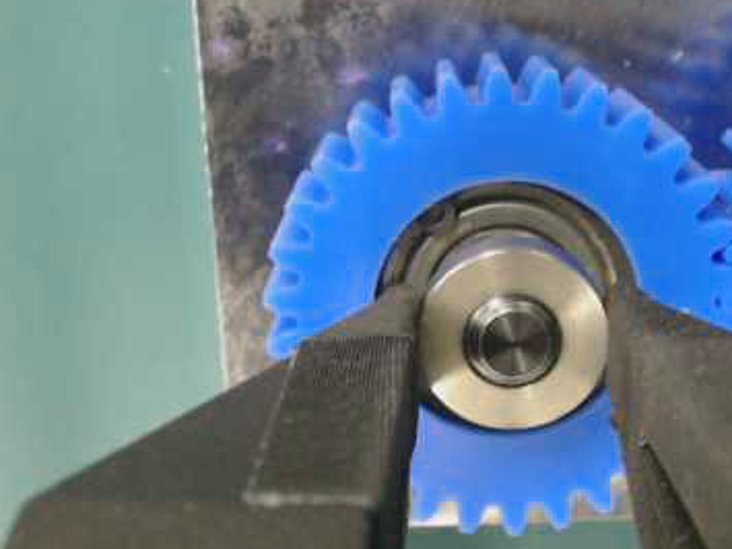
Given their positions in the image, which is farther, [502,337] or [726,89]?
[726,89]

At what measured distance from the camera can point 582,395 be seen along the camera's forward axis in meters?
0.163

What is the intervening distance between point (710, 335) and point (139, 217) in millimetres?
137

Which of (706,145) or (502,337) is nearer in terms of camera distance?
(502,337)

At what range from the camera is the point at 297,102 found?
0.211 metres

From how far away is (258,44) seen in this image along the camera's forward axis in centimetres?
20.9

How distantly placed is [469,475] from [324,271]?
34 millimetres

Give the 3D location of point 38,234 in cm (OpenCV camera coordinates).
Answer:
(-5.9, -0.7, 24.4)

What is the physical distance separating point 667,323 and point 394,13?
0.296 feet

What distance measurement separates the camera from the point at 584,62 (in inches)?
8.22

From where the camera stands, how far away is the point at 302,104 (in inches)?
8.32

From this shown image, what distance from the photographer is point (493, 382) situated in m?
0.164

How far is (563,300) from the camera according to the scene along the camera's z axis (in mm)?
163

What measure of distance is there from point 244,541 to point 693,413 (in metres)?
0.044

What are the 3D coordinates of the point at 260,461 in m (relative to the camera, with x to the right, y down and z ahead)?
(-0.008, 0.014, 0.099)

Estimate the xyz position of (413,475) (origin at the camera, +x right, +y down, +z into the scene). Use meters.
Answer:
(0.006, 0.027, 0.181)

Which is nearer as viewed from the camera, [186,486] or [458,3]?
[186,486]

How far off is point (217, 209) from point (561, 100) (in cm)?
6.5

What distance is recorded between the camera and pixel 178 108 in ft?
0.780

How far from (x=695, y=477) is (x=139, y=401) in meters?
0.155

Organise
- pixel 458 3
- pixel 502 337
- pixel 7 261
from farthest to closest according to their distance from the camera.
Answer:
pixel 7 261, pixel 458 3, pixel 502 337

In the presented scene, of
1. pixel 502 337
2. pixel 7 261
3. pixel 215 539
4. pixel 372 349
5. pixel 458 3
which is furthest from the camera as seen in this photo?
pixel 7 261

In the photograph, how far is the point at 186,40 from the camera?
235mm
